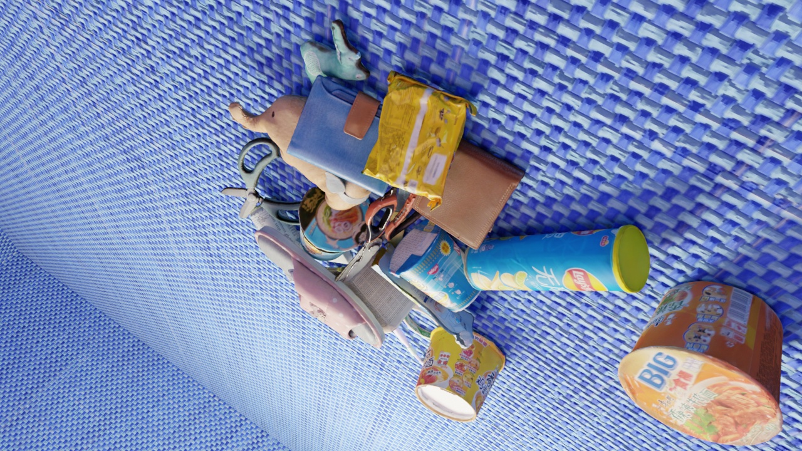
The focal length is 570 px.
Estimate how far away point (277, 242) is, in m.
0.979
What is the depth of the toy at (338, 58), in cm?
66.7
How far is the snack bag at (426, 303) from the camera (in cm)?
85.8
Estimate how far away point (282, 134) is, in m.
0.727
